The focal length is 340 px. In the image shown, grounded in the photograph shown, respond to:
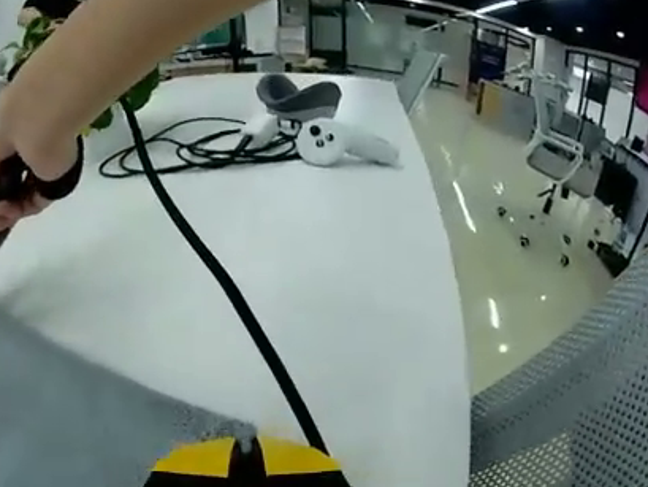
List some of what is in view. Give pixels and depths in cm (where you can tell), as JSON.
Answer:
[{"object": "mesh chair", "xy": [618, 441]}, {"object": "grey headset", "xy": [293, 95], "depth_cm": 54.6}, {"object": "white worktop", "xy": [350, 264], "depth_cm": 27.1}, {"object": "black cable", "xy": [217, 268]}, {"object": "white controller", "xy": [344, 145], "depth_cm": 42.4}, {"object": "grey towel", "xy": [2, 441], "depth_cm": 9.5}]

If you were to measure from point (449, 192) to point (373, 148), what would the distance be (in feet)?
7.361

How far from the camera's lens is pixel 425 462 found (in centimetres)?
14.2

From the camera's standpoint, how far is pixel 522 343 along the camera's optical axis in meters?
1.332

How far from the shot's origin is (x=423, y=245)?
0.306 metres

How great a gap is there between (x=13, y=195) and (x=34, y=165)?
0.159 ft

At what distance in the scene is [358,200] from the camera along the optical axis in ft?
1.193

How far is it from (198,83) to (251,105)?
0.577 metres

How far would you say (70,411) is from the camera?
0.410ft

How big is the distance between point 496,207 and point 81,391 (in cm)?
271.5

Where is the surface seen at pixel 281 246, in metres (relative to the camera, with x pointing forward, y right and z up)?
(0.281, -0.036, -0.003)

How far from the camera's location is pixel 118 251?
259 millimetres

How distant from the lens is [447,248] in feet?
1.009

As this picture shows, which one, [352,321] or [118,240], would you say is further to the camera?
[118,240]

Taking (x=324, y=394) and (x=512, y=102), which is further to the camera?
(x=512, y=102)

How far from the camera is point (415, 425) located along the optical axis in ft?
0.526

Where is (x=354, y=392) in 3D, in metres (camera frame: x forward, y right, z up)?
(0.175, 0.019, -0.082)
